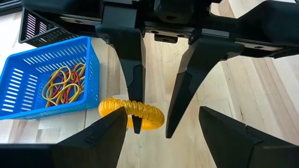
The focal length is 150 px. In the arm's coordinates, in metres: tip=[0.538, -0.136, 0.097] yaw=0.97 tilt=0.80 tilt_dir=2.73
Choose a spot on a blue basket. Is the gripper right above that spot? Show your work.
Blue basket: at (28, 70)
Spot straight below the gripper: (165, 112)
Offset right in the picture ≈ -0.253 m
Offset up in the picture ≈ 0.110 m
Picture right, in the arm's axes = (cos(yaw), sin(yaw)) = (cos(0.97), sin(0.97)) = (0.565, 0.825)
Picture up, in the arm's axes = (-sin(yaw), cos(yaw)) = (-0.825, 0.565)
Move = offset right × picture right + offset up × picture up = -0.253 × (0.565, 0.825) + 0.110 × (-0.825, 0.565) = (-0.234, -0.147) m
New position = tip + move = (0.538, -0.136) + (-0.234, -0.147) = (0.304, -0.283) m
Length of the move = √((-0.234)² + (-0.147)²) = 0.276 m
Lined up (within 0.02 m)? 0.276 ≥ 0.02, so no
